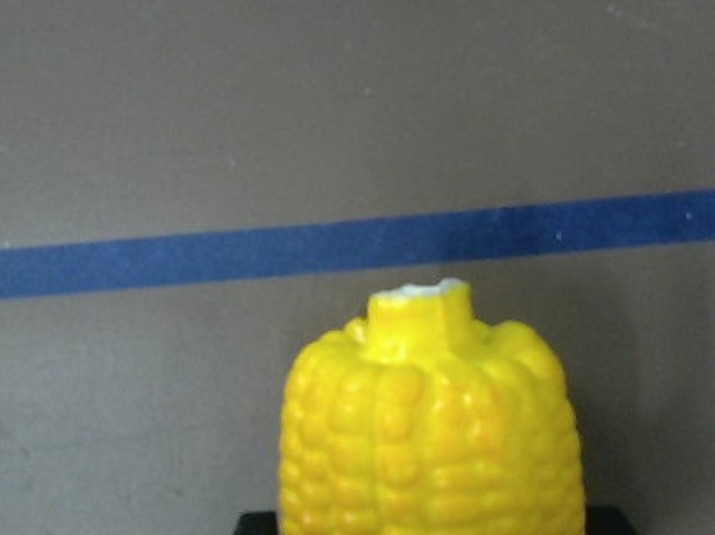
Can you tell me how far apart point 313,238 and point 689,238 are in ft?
0.241

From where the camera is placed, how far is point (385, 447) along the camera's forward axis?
0.368 feet

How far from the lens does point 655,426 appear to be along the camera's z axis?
0.499 ft

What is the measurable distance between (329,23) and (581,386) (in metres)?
0.087

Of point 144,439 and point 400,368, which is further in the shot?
point 144,439

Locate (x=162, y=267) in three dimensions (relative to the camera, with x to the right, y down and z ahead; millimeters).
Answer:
(-39, 0, 152)

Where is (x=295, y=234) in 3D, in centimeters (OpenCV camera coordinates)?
(-1.2, -0.6, 15.0)

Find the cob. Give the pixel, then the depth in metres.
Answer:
(427, 483), 0.111 metres

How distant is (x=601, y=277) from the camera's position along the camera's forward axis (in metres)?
0.148

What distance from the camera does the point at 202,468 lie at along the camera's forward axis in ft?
0.517

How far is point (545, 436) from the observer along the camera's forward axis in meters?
0.117

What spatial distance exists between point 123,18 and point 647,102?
3.97 inches

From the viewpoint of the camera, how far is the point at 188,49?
0.480 ft

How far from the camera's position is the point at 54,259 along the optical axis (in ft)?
0.502

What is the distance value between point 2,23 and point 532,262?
0.112 meters

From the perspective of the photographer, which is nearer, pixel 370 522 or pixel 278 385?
pixel 370 522

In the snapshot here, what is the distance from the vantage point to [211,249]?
15.1cm
